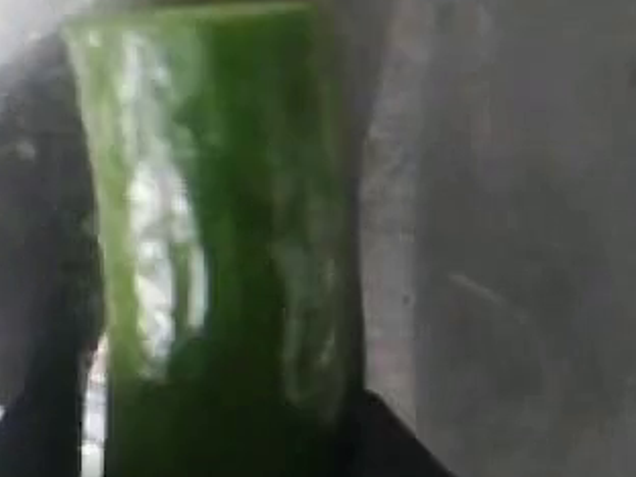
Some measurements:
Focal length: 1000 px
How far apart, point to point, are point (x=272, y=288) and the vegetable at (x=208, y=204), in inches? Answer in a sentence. The real-world distance between point (x=272, y=288) and the vegetable at (x=208, y=204) is approximately 0.4 inches.
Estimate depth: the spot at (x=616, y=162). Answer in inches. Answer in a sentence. The spot at (x=616, y=162) has a depth from the camera of 4.7 inches.
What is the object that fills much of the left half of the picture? It is a shiny green piece of vegetable that looks like a cucumber with a cut end.
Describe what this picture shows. A blurry close-up shows a glossy green piece of what looks like cucumber in front of a plain grey surface, with dark areas beside it.
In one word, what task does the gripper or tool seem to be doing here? Cutting
